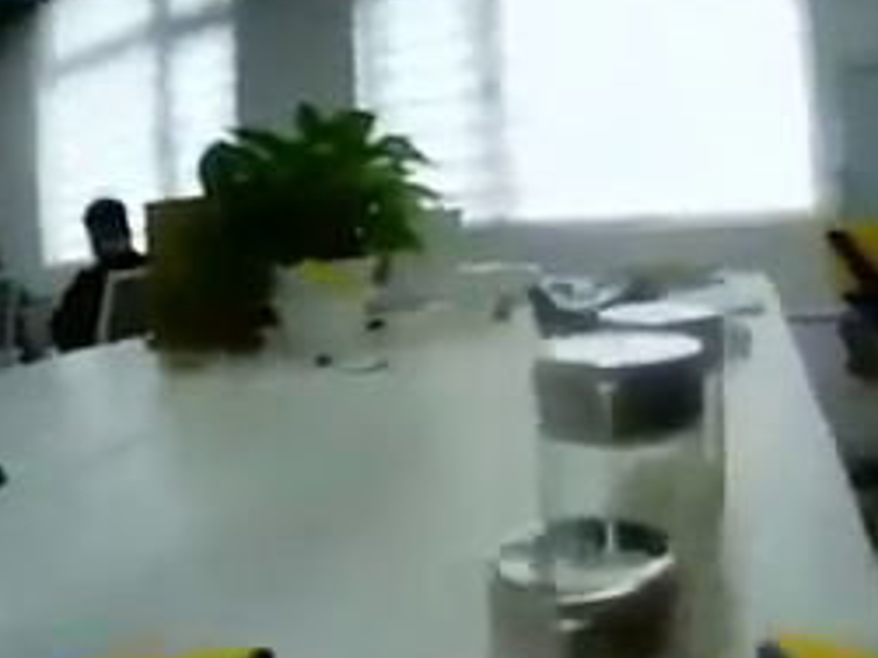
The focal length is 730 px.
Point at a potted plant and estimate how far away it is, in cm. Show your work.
Location: (316, 197)
Edges: (261, 256), (426, 163)
Size in the image = sqrt((426 - 261)**2 + (256 - 163)**2) = 189 px
True size ~ 29.7 cm
Distance from the camera = focal length * true size / size in the image = 730 * 29.7 / 189 = 114.7 cm
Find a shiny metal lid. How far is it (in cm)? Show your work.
Location: (606, 390)
Edges: (536, 386), (701, 386)
Size in the image = 701 - 536 = 165 px
True size ~ 5.1 cm
Distance from the camera = focal length * true size / size in the image = 730 * 5.1 / 165 = 22.6 cm
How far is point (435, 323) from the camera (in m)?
1.283
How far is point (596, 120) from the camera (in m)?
2.558
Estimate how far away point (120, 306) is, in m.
2.323
